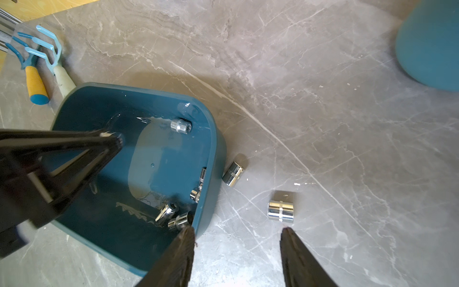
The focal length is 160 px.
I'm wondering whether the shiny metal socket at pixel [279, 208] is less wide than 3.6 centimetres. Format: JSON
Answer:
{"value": true}
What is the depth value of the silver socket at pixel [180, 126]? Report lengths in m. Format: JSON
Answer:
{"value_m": 0.221}
